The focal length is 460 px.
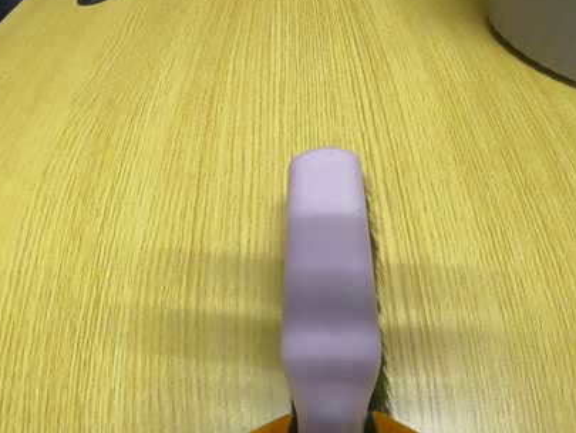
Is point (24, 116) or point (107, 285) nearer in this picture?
point (107, 285)

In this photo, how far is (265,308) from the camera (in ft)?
0.641

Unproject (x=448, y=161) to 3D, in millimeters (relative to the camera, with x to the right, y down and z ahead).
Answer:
(87, -35, 234)

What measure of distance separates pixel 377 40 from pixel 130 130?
0.186m

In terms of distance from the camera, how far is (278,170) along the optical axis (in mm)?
239

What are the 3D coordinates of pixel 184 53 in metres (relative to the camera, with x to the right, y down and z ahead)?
(-0.079, -0.137, 0.313)

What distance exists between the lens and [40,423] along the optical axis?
0.170 metres

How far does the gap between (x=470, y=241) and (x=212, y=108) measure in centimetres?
17.5

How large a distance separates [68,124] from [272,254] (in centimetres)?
18.3

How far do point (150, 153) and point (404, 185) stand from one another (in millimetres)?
145

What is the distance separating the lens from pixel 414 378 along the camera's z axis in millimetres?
170

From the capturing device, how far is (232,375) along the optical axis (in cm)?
17.9

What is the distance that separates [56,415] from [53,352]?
0.035 m

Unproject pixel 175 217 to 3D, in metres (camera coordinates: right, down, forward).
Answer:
(-0.058, 0.000, 0.228)

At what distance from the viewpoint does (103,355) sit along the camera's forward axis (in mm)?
188

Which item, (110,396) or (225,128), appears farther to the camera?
(225,128)

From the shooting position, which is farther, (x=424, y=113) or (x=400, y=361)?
(x=424, y=113)

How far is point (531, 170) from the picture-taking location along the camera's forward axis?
0.227 metres

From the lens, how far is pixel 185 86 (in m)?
0.289

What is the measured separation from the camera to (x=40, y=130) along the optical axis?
0.280 metres

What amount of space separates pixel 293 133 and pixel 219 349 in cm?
14.0
